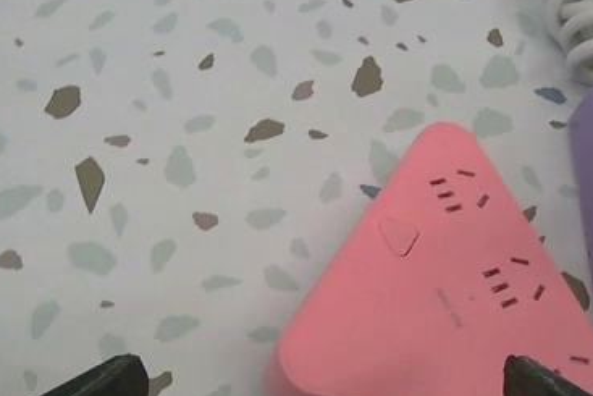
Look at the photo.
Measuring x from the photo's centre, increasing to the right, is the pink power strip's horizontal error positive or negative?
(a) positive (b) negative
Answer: a
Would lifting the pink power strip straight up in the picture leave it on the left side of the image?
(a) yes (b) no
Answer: b
